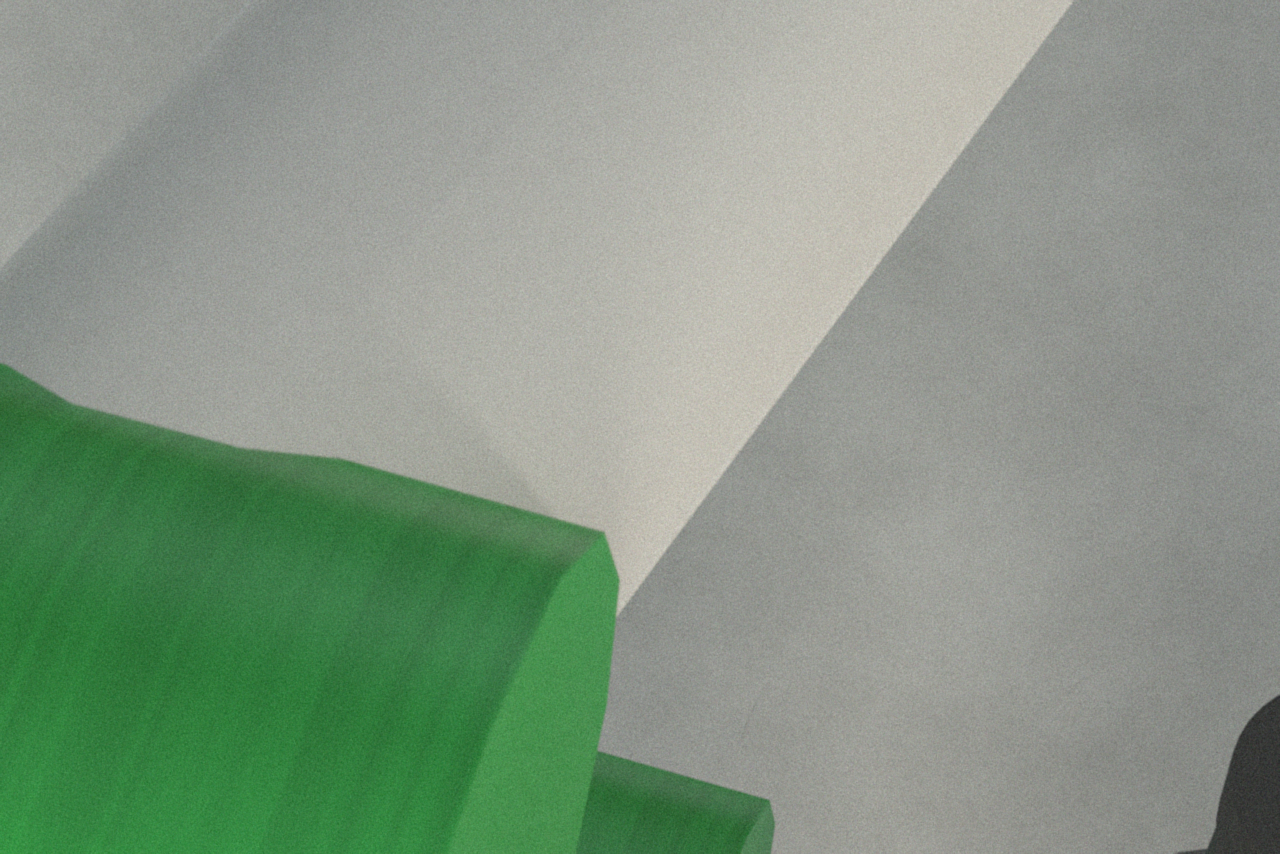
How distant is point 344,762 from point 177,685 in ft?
0.058

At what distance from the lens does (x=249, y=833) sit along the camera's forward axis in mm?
451

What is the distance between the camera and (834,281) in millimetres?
565

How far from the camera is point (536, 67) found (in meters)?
0.534

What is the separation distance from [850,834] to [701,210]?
44.9cm

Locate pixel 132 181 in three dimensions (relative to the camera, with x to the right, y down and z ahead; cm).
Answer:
(-5.5, -2.6, 52.6)

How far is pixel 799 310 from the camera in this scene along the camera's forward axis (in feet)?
1.831

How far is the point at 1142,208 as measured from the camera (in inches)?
40.92

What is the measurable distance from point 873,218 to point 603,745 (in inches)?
16.64

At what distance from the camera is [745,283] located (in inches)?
21.40

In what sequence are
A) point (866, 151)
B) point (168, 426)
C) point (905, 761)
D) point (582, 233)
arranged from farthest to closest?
point (905, 761) → point (866, 151) → point (582, 233) → point (168, 426)

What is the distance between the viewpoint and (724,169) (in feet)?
1.779

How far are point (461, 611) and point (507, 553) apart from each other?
0.040 feet

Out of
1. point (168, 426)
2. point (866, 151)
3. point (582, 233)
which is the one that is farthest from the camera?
point (866, 151)

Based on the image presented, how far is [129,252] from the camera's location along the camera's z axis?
1.688ft

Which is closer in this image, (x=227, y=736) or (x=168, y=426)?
(x=227, y=736)

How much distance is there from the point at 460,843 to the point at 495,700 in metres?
0.014

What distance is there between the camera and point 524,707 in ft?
1.553

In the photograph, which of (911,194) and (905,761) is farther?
(905,761)

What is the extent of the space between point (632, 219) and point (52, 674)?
101 millimetres

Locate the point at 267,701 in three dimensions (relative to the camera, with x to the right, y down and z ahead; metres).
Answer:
(-0.035, 0.026, 0.457)

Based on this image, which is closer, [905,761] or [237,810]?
[237,810]

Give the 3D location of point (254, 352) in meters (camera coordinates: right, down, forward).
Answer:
(-0.040, -0.008, 0.502)
